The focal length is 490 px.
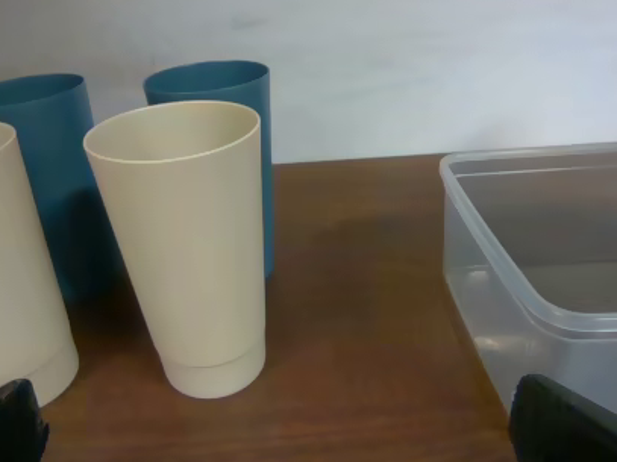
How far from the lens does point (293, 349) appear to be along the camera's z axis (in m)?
0.343

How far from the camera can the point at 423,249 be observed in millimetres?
444

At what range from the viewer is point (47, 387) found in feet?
0.997

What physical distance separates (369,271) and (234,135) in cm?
18.9

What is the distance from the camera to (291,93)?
585 millimetres

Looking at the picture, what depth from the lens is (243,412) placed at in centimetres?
29.8

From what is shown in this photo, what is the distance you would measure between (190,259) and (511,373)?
0.187 m

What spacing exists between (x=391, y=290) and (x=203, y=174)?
0.724ft

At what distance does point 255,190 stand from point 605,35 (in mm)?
516

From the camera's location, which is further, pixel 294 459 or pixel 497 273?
pixel 294 459

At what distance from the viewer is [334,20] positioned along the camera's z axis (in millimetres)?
544

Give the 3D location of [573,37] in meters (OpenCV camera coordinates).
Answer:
(0.297, -0.218, 0.564)

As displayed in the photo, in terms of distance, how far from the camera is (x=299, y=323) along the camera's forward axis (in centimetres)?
36.5

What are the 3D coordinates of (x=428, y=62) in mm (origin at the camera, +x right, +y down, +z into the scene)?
(137, -194, 572)

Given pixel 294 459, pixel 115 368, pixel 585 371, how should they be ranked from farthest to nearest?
pixel 115 368, pixel 294 459, pixel 585 371

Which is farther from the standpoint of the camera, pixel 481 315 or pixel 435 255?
pixel 435 255

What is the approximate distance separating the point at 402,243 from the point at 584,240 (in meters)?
0.144

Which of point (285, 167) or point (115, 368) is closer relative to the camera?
point (115, 368)

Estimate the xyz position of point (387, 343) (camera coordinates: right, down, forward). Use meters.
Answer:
(0.054, 0.078, 0.344)

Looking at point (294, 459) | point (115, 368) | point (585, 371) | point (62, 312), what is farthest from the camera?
point (115, 368)

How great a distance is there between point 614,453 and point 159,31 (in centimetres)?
57.6

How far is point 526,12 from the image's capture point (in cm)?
54.8

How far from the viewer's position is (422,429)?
284 mm
